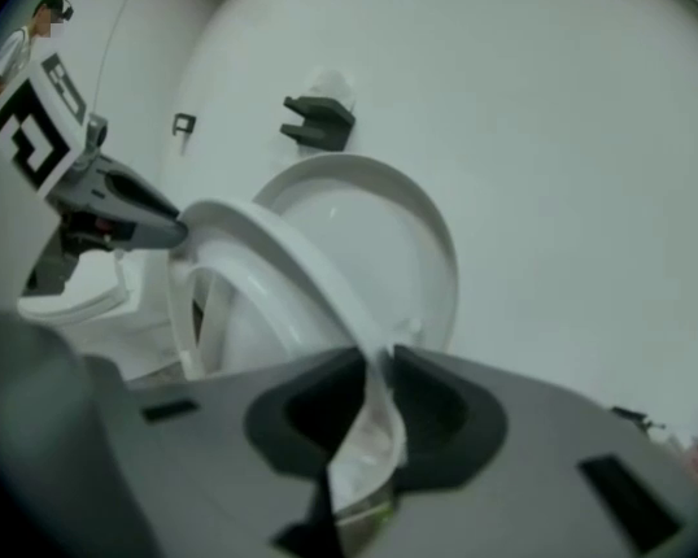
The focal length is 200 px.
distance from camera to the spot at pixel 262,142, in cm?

approximately 54.2 centimeters

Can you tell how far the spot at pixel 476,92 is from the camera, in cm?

approximately 23.3 centimeters

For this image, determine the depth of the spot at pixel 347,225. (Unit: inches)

approximately 10.1 inches

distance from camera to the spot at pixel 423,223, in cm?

approximately 21.4 centimeters

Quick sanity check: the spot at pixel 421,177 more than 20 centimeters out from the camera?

yes

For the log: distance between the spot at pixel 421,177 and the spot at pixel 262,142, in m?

approximately 0.546 meters

